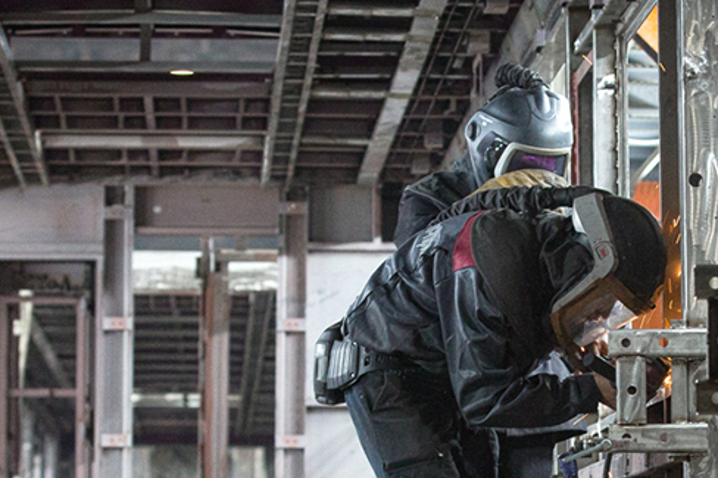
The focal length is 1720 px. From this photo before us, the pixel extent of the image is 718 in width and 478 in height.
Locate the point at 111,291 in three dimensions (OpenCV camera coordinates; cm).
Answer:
(-193, 42, 1364)

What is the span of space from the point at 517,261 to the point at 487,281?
0.12 meters

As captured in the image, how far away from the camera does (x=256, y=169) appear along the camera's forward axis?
13.9 meters

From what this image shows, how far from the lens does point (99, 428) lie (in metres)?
13.3

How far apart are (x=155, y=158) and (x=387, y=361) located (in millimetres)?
7773

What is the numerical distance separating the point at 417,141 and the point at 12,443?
4772mm

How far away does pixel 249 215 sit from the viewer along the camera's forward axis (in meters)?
14.0

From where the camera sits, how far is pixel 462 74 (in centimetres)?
1153

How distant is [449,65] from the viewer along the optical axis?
11360mm

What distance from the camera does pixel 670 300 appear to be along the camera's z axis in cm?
642

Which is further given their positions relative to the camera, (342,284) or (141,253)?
(141,253)

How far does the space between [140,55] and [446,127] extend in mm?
2652

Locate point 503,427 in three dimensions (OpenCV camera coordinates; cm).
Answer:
(46, 60, 542)

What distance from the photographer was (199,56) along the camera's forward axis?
11231 millimetres

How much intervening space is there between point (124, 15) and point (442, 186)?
183 inches

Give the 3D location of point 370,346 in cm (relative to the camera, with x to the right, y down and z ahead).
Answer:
(4, 37, 598)

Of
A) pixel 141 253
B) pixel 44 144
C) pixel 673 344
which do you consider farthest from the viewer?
pixel 141 253

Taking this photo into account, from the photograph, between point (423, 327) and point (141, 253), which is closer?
point (423, 327)

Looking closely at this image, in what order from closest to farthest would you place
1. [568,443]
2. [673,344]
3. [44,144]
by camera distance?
[673,344]
[568,443]
[44,144]

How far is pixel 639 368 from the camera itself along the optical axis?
586cm

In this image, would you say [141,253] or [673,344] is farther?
[141,253]

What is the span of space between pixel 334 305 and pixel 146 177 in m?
1.83

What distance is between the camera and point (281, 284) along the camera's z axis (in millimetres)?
13685
